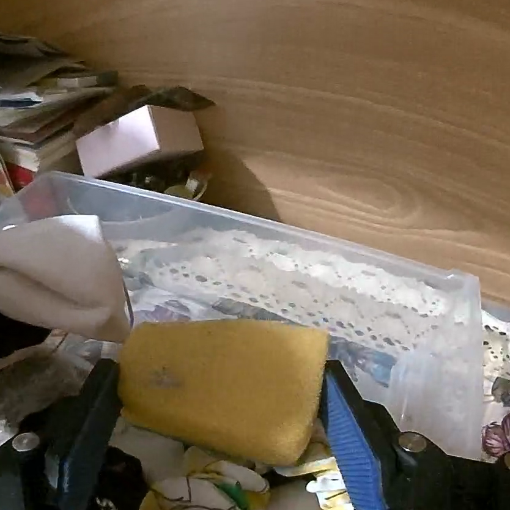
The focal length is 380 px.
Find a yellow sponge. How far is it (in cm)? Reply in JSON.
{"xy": [235, 388], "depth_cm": 10.5}
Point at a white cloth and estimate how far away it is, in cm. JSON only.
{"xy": [51, 271], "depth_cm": 12.1}
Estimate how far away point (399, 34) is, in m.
0.189
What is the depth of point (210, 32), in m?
0.242
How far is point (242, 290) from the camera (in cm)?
24.3
